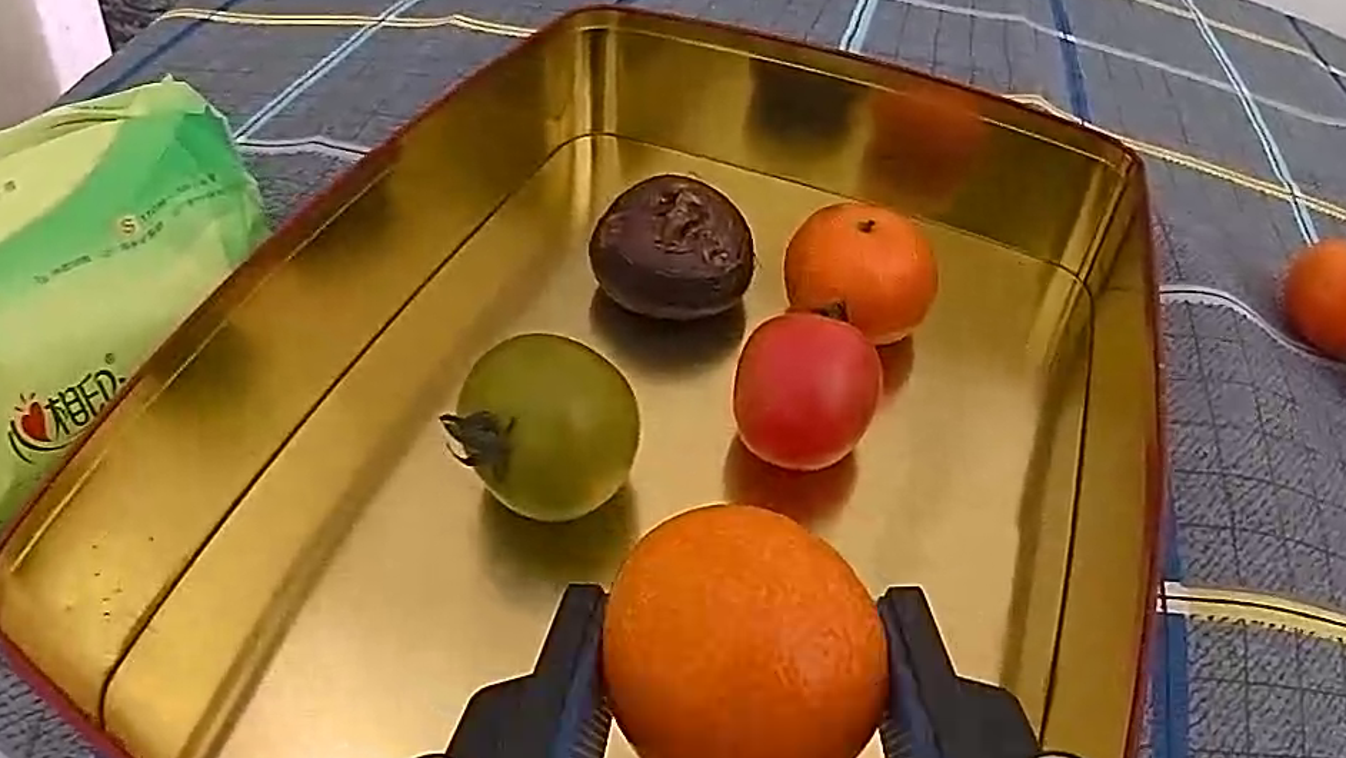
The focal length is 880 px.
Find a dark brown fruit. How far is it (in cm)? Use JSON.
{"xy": [670, 245], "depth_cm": 21.2}
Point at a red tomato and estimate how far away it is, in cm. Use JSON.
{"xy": [805, 389], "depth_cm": 18.0}
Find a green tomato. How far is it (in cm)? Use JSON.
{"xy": [553, 424], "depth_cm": 16.1}
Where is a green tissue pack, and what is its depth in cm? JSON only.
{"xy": [25, 315], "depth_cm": 14.0}
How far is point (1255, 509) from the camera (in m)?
0.201
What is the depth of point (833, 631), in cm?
9.7
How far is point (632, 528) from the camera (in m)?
0.182
